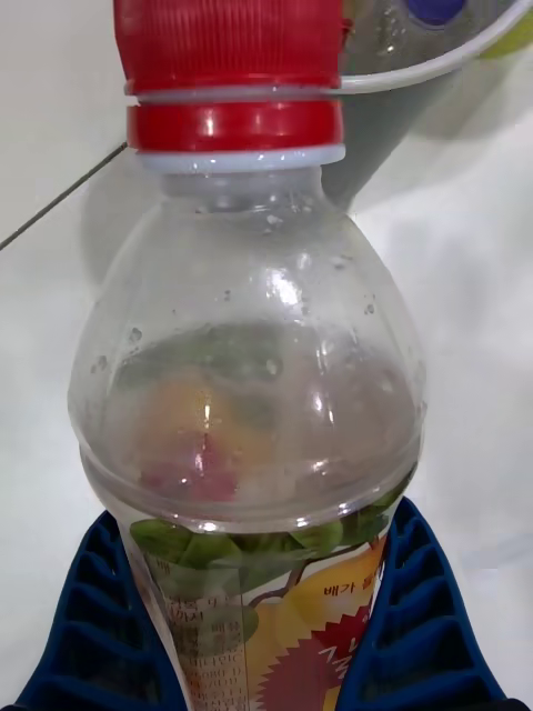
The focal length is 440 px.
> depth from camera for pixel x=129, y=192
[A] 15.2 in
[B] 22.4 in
[A] 15.2 in
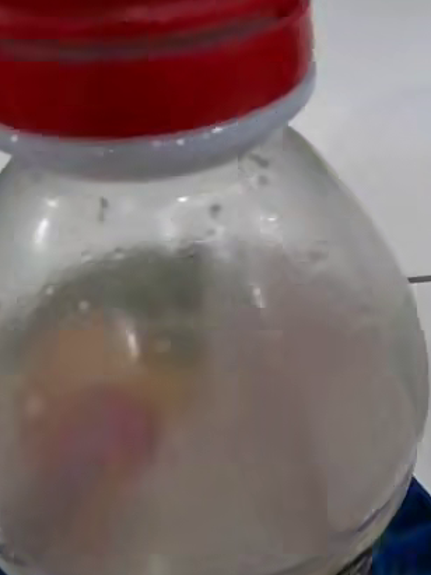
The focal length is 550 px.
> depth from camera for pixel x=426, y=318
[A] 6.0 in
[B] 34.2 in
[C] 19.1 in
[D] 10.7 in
[D] 10.7 in
